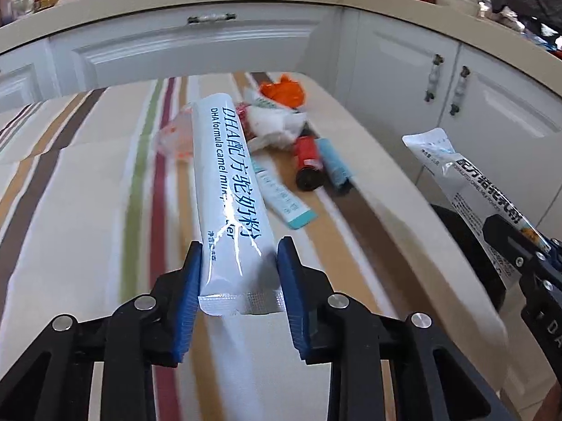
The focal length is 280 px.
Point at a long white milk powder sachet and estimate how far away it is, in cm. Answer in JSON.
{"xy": [223, 165], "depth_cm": 13.8}
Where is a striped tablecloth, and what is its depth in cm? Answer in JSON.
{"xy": [30, 214], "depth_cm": 20.1}
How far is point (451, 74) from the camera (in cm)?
45.9
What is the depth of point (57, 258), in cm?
16.8
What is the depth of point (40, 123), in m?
0.352
